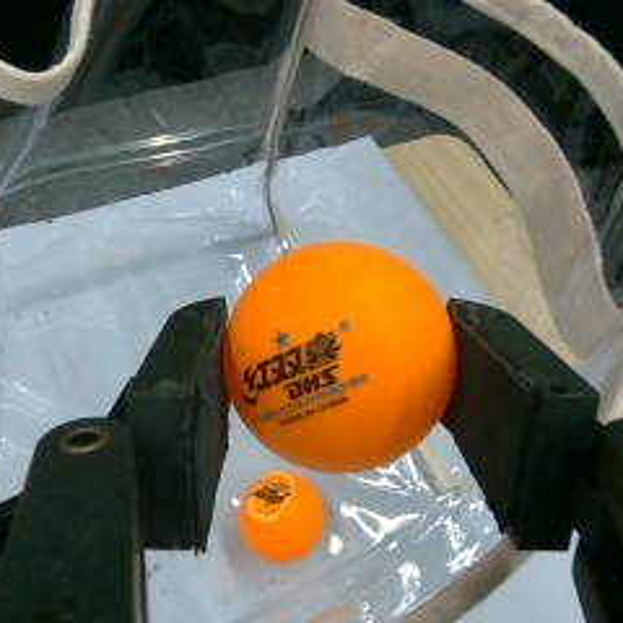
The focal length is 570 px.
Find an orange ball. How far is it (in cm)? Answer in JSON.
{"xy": [281, 517], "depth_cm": 24.8}
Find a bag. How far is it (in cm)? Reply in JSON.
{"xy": [58, 201], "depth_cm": 36.2}
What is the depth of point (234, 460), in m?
0.297
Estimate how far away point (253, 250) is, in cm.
36.9
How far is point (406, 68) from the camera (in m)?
0.229
